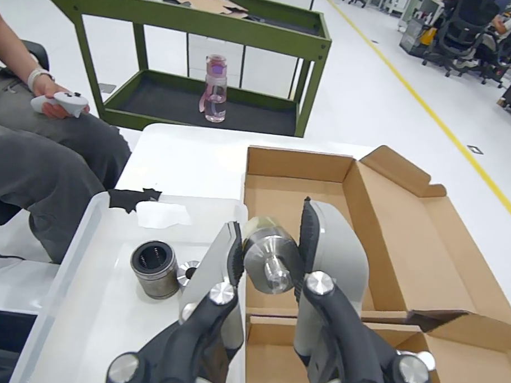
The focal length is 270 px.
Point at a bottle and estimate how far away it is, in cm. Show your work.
Pixel: (213, 99)
Endpoints: (211, 122), (215, 55)
Span in pixels = sqrt((215 - 211)^2 + (122 - 55)^2) = 67 px
Physical span ≈ 22.1 cm
Depth = focal length * physical span / span in pixels = 270 * 22.1 / 67 = 89.1 cm
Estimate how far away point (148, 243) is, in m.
0.343
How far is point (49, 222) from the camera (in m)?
0.546
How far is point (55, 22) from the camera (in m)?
2.244
